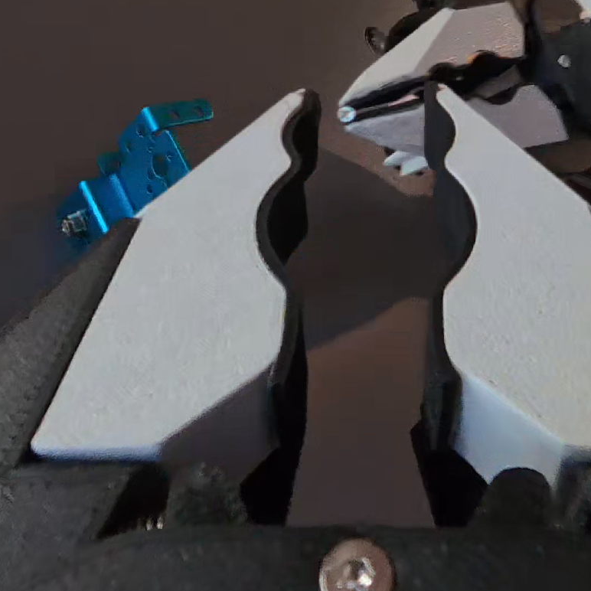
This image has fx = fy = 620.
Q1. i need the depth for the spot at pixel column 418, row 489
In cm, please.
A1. 29.5 centimetres

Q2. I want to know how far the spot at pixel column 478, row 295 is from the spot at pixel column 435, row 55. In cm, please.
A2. 14.4 centimetres

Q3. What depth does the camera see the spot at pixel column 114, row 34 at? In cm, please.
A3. 27.4 centimetres

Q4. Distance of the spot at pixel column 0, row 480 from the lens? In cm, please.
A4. 7.1 centimetres

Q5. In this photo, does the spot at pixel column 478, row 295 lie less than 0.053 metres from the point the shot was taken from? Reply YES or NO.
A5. NO

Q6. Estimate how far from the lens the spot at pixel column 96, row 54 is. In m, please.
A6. 0.266 metres

